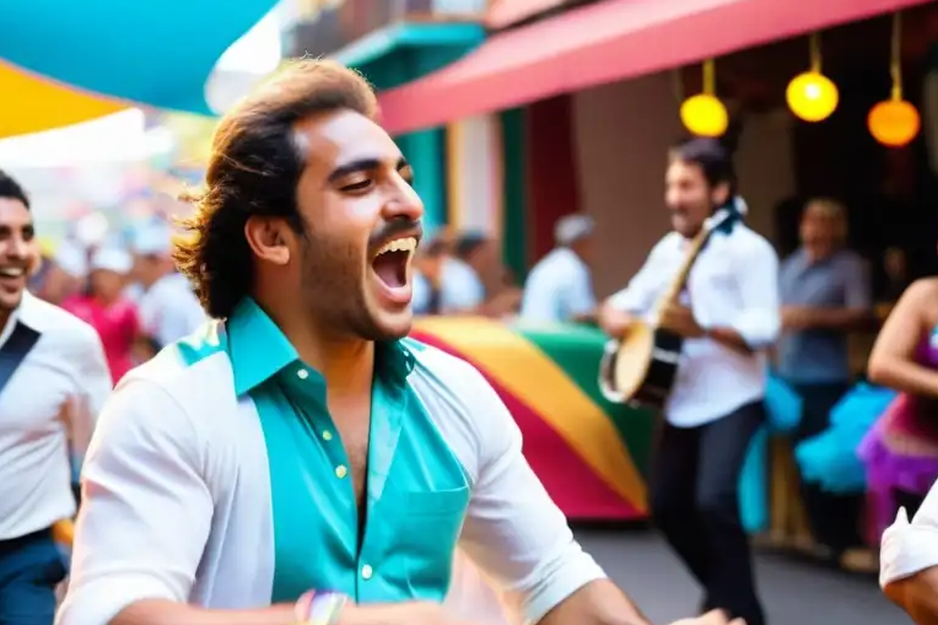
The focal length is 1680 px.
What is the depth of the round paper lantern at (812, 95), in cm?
929.7
